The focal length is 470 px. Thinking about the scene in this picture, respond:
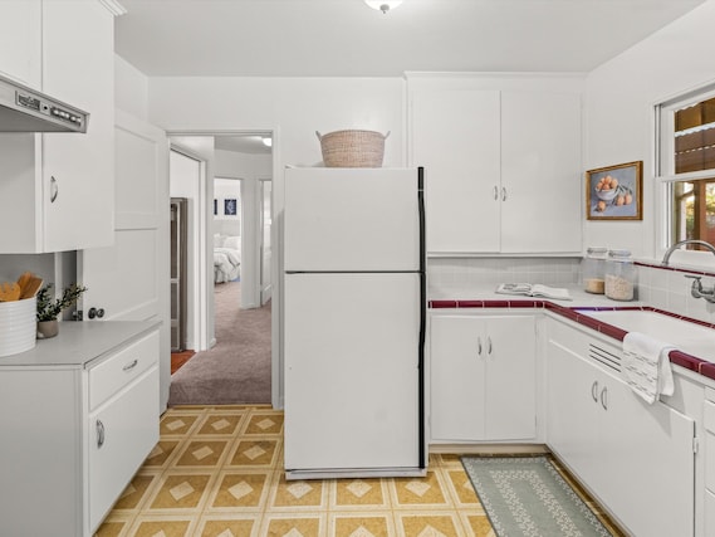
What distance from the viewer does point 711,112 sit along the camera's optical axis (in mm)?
2305

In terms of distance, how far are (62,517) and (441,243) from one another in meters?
2.47

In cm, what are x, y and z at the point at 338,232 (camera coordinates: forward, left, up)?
(239, 10, 19)

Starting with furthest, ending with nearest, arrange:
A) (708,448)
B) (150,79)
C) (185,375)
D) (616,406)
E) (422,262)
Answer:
(185,375)
(150,79)
(422,262)
(616,406)
(708,448)

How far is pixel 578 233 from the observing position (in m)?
3.22

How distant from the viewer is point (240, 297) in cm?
772

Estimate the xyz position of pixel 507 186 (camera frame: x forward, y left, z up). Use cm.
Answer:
(317, -101, 55)

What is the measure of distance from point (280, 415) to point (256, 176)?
4.51 m

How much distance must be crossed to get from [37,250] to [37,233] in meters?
0.07

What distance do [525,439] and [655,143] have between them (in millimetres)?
1807

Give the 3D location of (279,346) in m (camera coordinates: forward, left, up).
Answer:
(3.33, 0.56, -0.56)

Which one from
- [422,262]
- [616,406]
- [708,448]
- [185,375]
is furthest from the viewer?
[185,375]

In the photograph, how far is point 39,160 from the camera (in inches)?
72.5

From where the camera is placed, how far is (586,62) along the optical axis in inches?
118

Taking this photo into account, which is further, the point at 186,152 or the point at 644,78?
the point at 186,152

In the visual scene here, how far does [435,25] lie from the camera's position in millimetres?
2464

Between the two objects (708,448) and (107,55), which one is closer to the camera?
(708,448)

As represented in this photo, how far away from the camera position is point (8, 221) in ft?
6.03

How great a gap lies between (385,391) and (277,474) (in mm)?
757

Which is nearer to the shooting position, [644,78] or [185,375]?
[644,78]

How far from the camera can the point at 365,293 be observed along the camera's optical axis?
2.42 metres

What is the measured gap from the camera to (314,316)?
242 cm

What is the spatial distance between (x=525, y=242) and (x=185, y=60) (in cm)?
253
